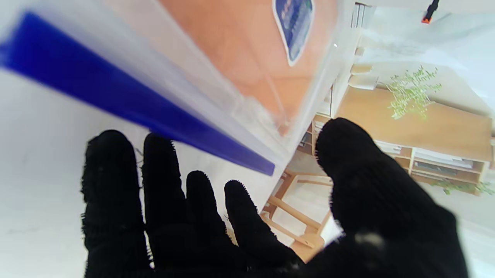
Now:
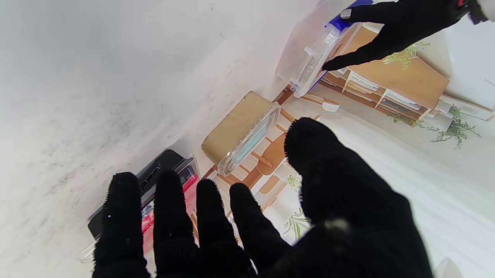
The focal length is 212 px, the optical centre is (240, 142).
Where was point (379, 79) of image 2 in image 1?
[398, 138]
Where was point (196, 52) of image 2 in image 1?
out of view
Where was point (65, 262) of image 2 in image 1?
out of view
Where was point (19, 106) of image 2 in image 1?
out of view
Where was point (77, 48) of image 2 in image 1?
out of view
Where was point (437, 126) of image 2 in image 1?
out of view
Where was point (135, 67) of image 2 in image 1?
out of view
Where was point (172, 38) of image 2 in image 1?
out of view
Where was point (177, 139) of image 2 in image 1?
out of view
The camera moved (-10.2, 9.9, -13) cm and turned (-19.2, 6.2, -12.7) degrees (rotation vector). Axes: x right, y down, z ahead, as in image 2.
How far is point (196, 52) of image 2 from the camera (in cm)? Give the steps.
Match in image 1: out of view, so can't triangulate
Estimated depth ~ 20.4 cm
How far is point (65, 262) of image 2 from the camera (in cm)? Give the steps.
Match in image 1: out of view, so can't triangulate
Estimated depth ~ 25.5 cm
